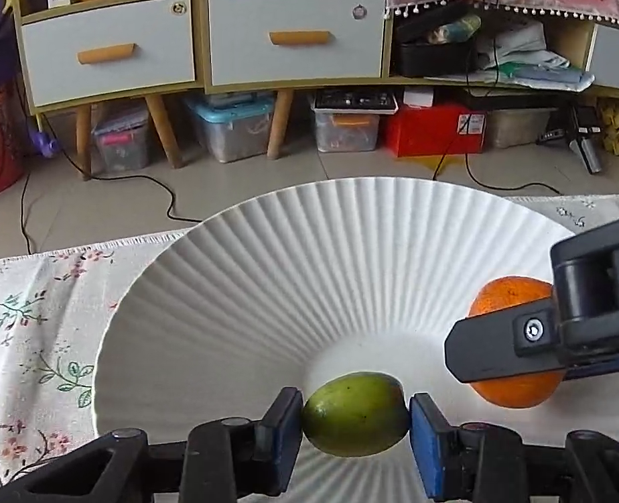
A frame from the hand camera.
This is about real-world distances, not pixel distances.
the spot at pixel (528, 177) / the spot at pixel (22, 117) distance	125.6 centimeters
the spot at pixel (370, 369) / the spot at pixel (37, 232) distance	93.3 centimeters
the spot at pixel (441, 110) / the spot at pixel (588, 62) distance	42.1 centimeters
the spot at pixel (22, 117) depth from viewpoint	109.0 centimeters
